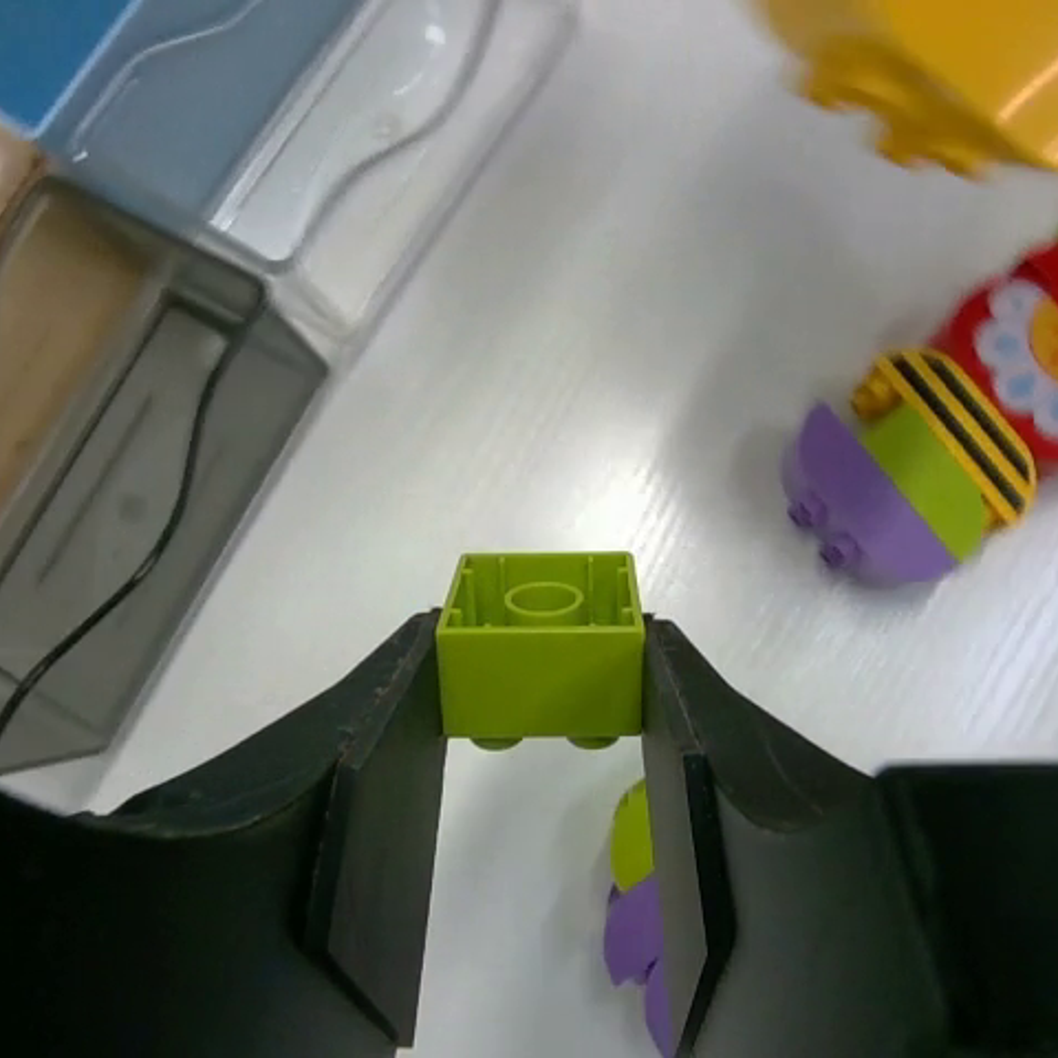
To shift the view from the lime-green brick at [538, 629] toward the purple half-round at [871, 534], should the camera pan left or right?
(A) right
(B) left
A
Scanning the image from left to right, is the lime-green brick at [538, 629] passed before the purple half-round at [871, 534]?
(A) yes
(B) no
A
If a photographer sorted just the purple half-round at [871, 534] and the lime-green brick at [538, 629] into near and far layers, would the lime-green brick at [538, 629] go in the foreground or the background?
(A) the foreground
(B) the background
A
